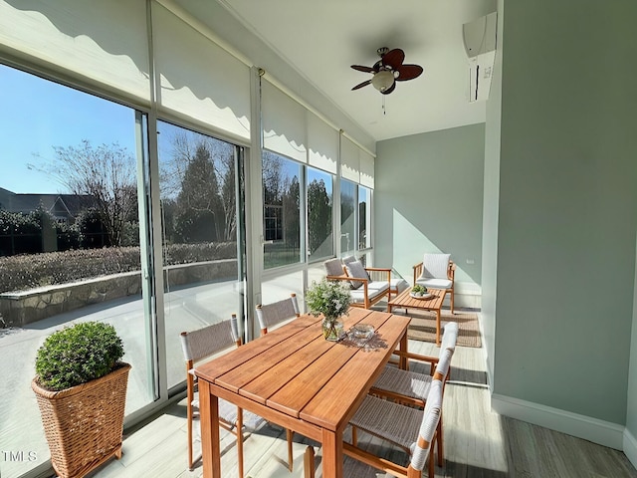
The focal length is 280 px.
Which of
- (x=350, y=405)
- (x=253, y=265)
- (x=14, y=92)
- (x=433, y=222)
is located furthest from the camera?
(x=433, y=222)

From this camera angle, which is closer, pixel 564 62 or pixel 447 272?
pixel 564 62

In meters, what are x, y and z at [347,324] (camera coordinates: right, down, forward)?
(0.20, 0.59, 1.95)

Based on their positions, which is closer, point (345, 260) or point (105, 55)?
point (105, 55)

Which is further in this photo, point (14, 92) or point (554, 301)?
point (554, 301)

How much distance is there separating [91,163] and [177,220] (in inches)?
25.8

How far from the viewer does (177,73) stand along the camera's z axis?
81.5 inches

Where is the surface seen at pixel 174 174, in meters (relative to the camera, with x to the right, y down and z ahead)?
(-1.13, -0.50, 2.19)

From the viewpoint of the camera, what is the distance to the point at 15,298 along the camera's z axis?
4.62 feet

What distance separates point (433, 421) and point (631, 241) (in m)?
1.75

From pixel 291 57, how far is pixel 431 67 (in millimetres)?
1623

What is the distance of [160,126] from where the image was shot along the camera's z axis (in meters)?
2.07

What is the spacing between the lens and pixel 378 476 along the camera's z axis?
147 centimetres

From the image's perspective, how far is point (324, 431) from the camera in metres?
0.98

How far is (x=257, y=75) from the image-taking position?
278 centimetres

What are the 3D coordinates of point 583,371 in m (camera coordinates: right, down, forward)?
(1.70, 0.85, 1.79)

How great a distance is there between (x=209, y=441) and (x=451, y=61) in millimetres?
4000

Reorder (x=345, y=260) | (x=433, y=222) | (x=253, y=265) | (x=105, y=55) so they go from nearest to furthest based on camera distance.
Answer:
(x=105, y=55) < (x=253, y=265) < (x=345, y=260) < (x=433, y=222)

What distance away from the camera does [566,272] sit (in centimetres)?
181

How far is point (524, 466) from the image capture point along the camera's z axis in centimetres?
157

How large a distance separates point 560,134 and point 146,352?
316cm

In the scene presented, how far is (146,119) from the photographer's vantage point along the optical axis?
195 centimetres

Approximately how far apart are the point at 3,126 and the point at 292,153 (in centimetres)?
240
